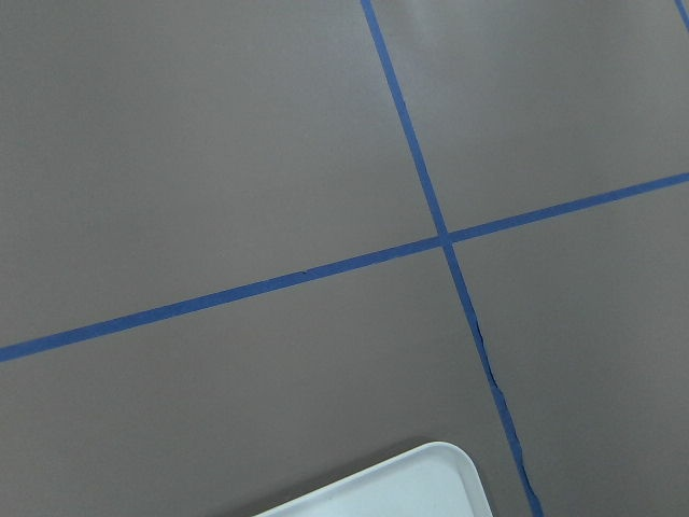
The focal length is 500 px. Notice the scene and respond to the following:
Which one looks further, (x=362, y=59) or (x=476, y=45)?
(x=476, y=45)

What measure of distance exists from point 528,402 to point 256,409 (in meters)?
0.235

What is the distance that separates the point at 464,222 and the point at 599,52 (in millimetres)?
268

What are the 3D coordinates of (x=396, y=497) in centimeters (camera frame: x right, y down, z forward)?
(4.1, 18.7, 39.6)

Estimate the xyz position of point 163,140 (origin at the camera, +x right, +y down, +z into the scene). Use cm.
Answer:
(-15.1, -10.0, 41.5)

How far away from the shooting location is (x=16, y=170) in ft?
1.260

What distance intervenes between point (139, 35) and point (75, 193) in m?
0.151

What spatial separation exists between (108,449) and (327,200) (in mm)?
256

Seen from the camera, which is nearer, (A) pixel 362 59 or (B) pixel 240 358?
(B) pixel 240 358

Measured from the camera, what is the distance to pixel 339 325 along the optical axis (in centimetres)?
41.7

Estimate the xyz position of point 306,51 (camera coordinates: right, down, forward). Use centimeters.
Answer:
(-3.6, -19.4, 46.3)

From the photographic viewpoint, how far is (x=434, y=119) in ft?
1.574

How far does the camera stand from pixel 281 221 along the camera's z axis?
0.424m

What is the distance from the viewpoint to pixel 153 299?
0.388m

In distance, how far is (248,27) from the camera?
0.455 meters

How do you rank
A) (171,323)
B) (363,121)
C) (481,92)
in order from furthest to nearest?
(481,92) > (363,121) > (171,323)

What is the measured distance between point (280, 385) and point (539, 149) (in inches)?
13.36

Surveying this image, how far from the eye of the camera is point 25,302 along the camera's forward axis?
36.7 centimetres

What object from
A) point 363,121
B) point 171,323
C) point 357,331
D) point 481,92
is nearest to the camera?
point 171,323

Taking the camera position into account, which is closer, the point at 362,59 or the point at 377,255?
the point at 377,255

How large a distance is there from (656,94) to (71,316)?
61.9 cm

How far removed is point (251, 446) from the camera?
1.252ft

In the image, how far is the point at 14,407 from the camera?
35.1 cm
